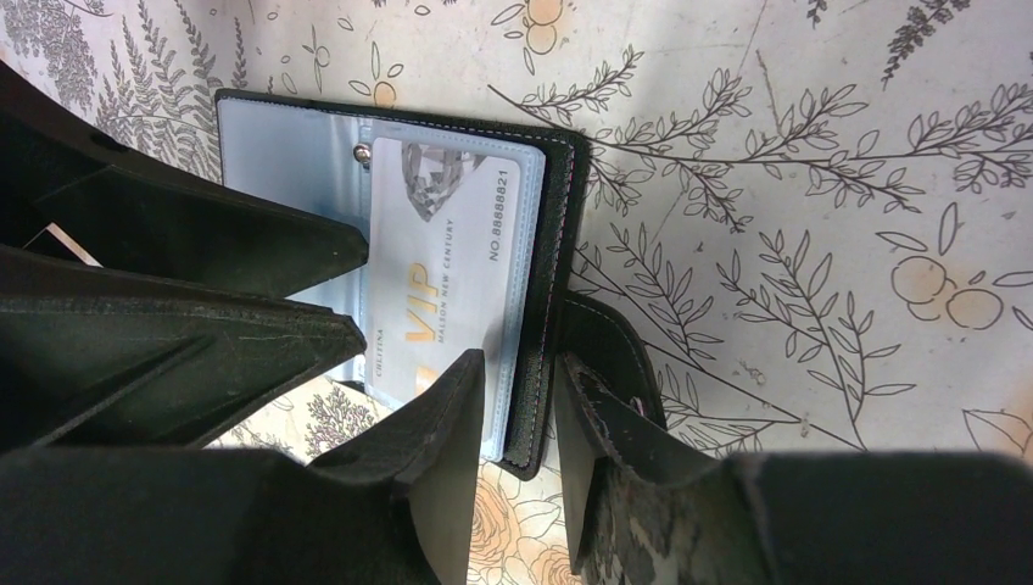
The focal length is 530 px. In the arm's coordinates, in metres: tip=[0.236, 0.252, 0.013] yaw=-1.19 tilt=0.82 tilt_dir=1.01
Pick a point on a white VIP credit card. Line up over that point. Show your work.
White VIP credit card: at (446, 189)
Where the gripper would land: (525, 359)
Offset right in the image ~ -0.024 m
Offset up in the image ~ 0.047 m
Image right, in the arm's axes = (cos(yaw), sin(yaw)) = (cos(-1.19), sin(-1.19)) = (0.372, -0.928)
Image up, in the arm's axes = (-sin(yaw), cos(yaw)) = (0.928, 0.372)
Move = offset right * image right + offset up * image up = -0.024 * (0.372, -0.928) + 0.047 * (0.928, 0.372) = (0.035, 0.040) m
Target = tip + move = (0.236, 0.252) + (0.035, 0.040) = (0.271, 0.292) m
Distance to move = sqrt(0.035**2 + 0.040**2) = 0.053 m
Already lined up (within 0.02 m)? 0.053 >= 0.02, so no
